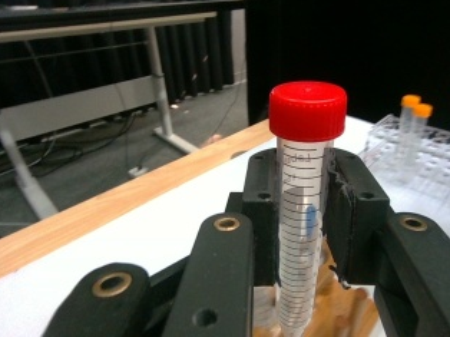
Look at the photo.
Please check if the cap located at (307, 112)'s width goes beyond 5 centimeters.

Nope.

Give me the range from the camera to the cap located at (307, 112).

Approx. 71 millimeters.

